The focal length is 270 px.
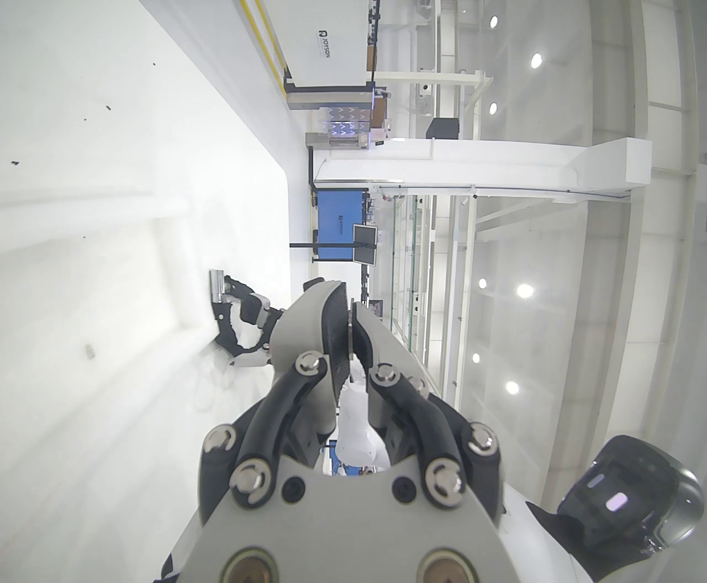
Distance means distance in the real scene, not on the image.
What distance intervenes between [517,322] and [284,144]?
178.42 inches

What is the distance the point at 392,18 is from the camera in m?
3.910

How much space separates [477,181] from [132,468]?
14.593 ft

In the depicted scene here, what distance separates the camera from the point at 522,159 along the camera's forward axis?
3.593 m

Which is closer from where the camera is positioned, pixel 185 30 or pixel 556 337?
pixel 185 30

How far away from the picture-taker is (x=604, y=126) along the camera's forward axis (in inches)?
124.85

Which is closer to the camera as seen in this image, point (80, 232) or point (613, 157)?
point (80, 232)

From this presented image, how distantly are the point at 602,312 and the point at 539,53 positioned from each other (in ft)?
13.128

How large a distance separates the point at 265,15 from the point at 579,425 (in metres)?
6.570

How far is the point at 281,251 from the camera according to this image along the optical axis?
0.796m

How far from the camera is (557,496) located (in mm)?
4122

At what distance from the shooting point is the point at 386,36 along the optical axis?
3965mm

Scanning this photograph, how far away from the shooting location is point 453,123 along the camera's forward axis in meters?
3.822

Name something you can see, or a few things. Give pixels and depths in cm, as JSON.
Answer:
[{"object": "lock cylinder", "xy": [217, 287], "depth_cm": 39.4}]

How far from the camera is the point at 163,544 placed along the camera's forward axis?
276 mm

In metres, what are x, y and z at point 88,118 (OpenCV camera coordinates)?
(-0.206, -0.145, 0.192)

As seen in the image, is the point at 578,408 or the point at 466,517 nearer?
the point at 466,517

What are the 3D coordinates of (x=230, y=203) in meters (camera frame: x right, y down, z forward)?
(-0.202, -0.168, 0.454)
